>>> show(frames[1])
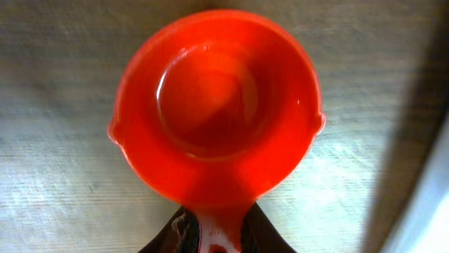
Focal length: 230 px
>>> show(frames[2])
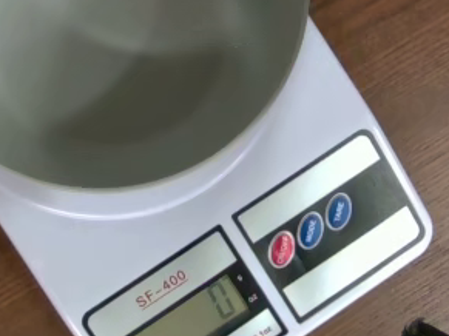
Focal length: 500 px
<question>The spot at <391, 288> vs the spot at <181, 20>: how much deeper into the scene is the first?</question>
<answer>5.5 cm</answer>
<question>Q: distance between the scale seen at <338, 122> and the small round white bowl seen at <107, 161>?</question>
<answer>10.2 cm</answer>
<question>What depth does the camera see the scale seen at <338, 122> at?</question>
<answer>21.4 cm</answer>
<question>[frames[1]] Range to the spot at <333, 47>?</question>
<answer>9.0 cm</answer>
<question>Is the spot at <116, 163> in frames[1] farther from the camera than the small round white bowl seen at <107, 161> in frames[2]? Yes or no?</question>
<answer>no</answer>
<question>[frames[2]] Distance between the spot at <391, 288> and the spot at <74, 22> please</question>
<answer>18.2 cm</answer>
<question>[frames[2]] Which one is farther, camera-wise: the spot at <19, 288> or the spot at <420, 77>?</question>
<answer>the spot at <420, 77></answer>
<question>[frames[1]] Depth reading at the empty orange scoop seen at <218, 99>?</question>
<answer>8.7 cm</answer>
